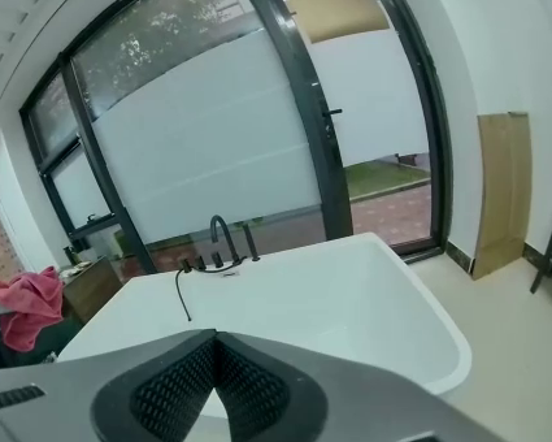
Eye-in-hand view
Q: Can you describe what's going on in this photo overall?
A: A gripper is held in front of a white bathtub with dark fittings, in a bright room with pale walls. Behind the tub are dark-framed, partly frosted windows and a glass door, with grass and reddish paving visible outside. A crumpled pink cloth lies off to the left, and a tan board leans against the wall on the right.
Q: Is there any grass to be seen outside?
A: Yes, through the glass door.
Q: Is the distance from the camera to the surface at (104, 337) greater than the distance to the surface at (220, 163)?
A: nope
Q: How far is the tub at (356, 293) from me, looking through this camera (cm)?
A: 89.7cm
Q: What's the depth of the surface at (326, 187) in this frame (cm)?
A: 127.7cm
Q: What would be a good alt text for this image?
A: A robot gripper's view of a white bathtub beside large frosted windows with dark frames.
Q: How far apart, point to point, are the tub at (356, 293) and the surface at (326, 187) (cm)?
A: 66.3cm
